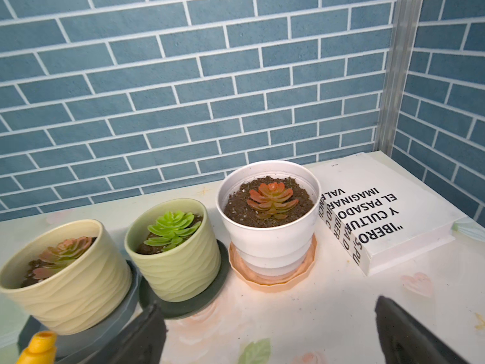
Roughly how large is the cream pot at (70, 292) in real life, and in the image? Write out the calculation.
True span ≈ 13.7 cm
Edges: (37, 237), (94, 326)
Span in pixels = √((94 - 37)² + (326 - 237)²) = 106 px
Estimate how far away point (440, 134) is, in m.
0.45
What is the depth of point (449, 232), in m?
0.32
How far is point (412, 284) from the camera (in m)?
0.29
